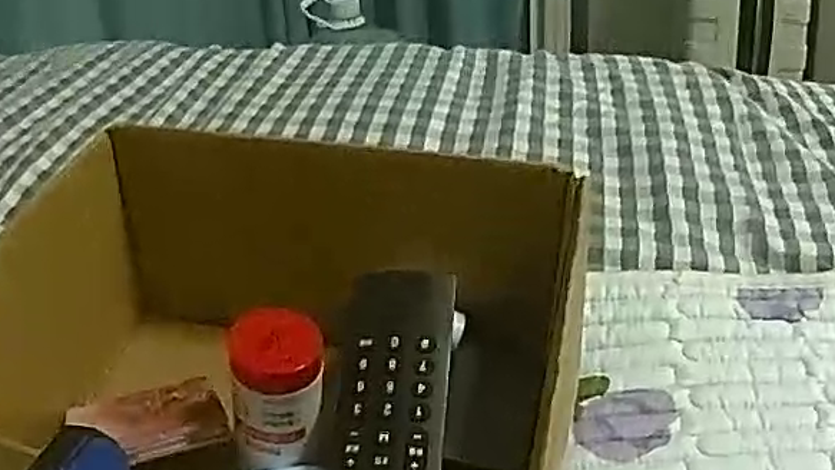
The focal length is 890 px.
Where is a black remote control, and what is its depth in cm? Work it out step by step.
Location: (394, 393)
Opposite edges: (328, 387), (447, 397)
Span in pixels = √((447 - 328)² + (397 - 387)²) = 119 px
Real span ≈ 4.6 cm
Distance = focal length × real span / span in pixels = 890 × 4.6 / 119 = 34.4 cm
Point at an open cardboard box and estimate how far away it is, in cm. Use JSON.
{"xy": [30, 281], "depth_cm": 32.9}
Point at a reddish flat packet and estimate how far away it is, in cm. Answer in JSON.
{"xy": [153, 414], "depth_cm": 34.4}
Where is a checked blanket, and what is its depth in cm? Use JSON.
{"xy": [789, 136], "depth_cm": 58.2}
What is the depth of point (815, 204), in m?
0.510
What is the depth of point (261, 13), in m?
2.448
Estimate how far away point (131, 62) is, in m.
0.688
